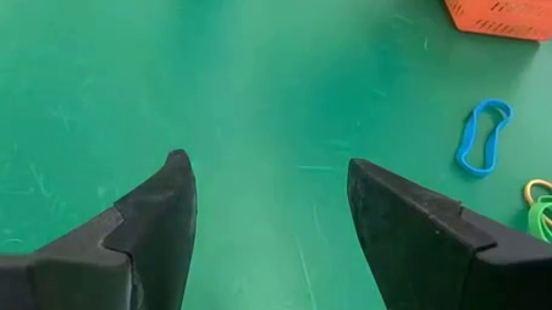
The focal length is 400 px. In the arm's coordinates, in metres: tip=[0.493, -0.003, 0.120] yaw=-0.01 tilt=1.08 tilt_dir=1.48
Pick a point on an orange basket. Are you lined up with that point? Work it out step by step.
Orange basket: pixel (530, 11)
Going straight down, the gripper lands at: (226, 292)
Offset right in the picture ≈ 0.239 m
Offset up in the picture ≈ 0.211 m
Picture right, in the arm's axes = (cos(yaw), sin(yaw)) = (cos(-0.01), sin(-0.01)) = (1.000, -0.010)
Picture up, in the arm's axes = (-sin(yaw), cos(yaw)) = (0.010, 1.000)
Move = offset right × picture right + offset up × picture up = 0.239 × (1.000, -0.010) + 0.211 × (0.010, 1.000) = (0.241, 0.209) m
New position = tip + move = (0.493, -0.003) + (0.241, 0.209) = (0.734, 0.206) m
Length of the move = √(0.241² + 0.209²) = 0.319 m
Lined up (within 0.02 m)? 0.319 ≥ 0.02, so no
